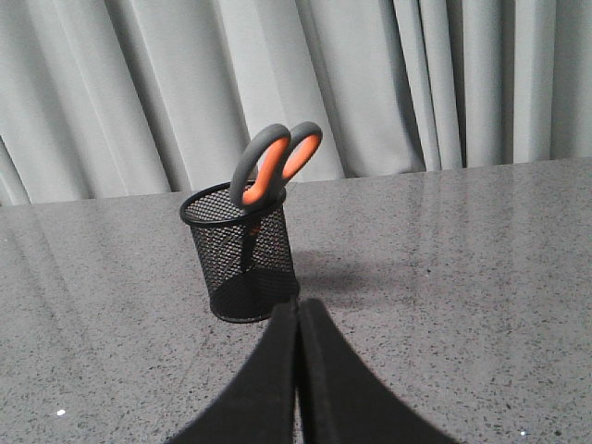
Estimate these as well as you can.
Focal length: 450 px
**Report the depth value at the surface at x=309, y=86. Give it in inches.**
Somewhere near 24.6 in.

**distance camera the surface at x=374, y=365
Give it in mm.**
310 mm, roughly.

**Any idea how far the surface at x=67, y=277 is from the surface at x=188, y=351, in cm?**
Roughly 23.3 cm in a straight line.

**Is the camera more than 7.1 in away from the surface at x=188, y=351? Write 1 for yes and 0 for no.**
1

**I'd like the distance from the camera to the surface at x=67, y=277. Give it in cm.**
Roughly 51.1 cm from the viewpoint.

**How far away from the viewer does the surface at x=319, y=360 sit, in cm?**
It's 8.3 cm away.

